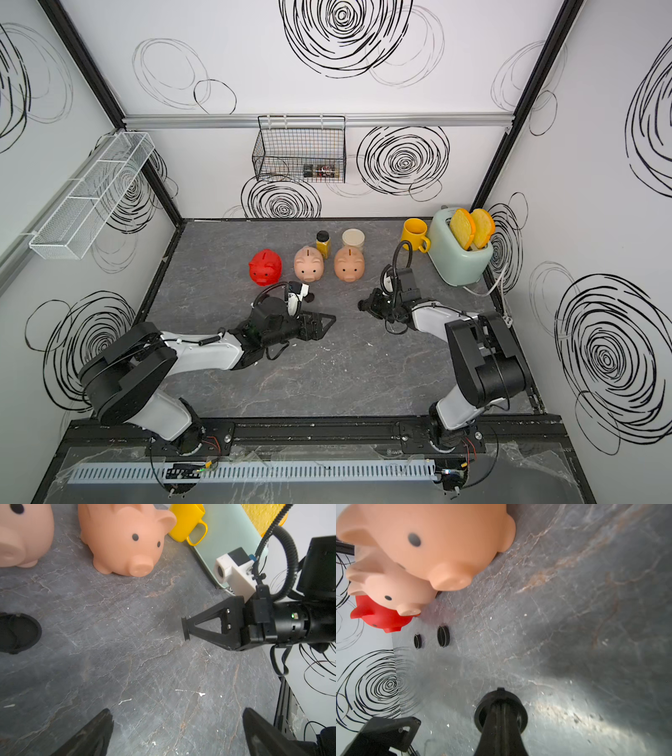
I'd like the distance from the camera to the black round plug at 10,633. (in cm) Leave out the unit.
13.3
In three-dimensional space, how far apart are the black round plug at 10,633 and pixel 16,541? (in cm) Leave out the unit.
7.2
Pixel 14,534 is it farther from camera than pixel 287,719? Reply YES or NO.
NO.
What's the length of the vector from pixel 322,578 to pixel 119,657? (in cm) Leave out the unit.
25.6
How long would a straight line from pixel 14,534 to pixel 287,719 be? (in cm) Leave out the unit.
62.2
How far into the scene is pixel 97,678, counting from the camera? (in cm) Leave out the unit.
16.1
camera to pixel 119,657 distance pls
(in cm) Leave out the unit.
18.5
